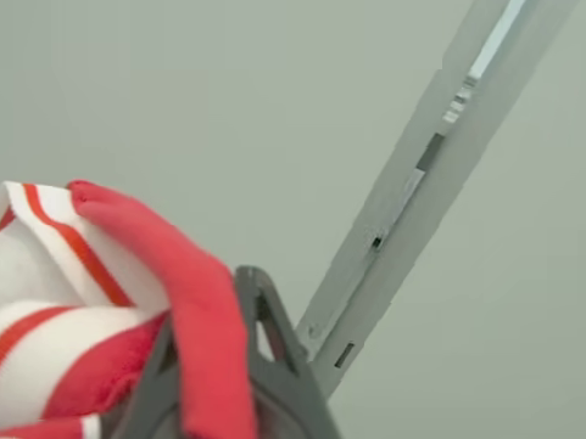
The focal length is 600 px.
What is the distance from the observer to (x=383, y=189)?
1.965 ft

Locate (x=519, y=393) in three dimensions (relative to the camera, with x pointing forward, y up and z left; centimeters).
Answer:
(72.0, -20.3, -26.1)

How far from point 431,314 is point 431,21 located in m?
0.299

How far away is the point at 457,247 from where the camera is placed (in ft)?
2.093

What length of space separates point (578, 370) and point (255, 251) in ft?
1.350

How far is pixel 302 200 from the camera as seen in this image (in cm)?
59.0

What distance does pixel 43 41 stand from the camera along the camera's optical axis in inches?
19.30

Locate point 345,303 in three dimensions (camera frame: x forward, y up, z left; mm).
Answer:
(640, -89, -54)

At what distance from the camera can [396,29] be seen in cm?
54.7

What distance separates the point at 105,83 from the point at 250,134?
0.453 ft

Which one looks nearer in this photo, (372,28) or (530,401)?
(372,28)

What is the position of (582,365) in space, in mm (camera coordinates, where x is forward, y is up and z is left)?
(721, -169, -330)

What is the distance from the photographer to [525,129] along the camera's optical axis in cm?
60.4

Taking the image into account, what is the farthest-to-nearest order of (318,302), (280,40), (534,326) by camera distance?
(534,326) > (318,302) > (280,40)

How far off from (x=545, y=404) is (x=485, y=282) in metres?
0.192

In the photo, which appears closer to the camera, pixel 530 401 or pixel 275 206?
pixel 275 206

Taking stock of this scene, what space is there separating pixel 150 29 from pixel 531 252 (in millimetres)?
443

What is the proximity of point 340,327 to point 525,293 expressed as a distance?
201 millimetres

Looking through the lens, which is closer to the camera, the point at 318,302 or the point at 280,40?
the point at 280,40

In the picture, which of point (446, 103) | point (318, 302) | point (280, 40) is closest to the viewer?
point (280, 40)

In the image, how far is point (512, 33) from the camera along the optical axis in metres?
0.563

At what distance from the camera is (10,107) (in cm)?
50.3

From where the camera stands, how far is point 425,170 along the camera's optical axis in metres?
0.604
